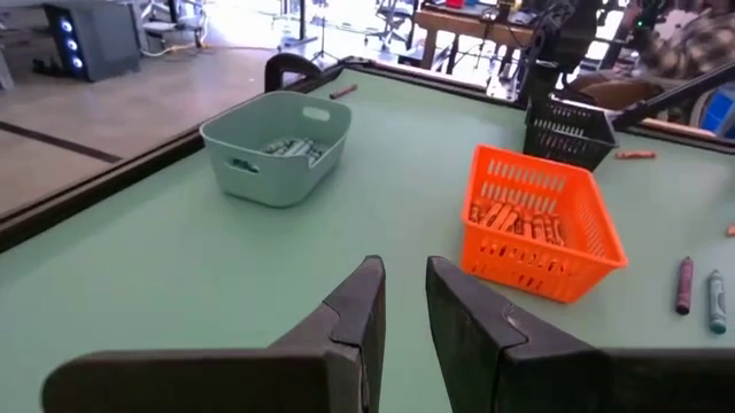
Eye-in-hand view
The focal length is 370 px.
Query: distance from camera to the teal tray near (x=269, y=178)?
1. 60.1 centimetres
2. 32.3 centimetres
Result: 2
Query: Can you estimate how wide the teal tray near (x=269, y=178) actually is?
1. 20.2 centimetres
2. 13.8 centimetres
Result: 2
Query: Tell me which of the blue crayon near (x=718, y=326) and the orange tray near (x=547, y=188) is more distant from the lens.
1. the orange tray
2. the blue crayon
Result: 1
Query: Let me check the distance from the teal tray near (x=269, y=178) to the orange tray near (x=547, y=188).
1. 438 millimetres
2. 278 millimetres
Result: 2
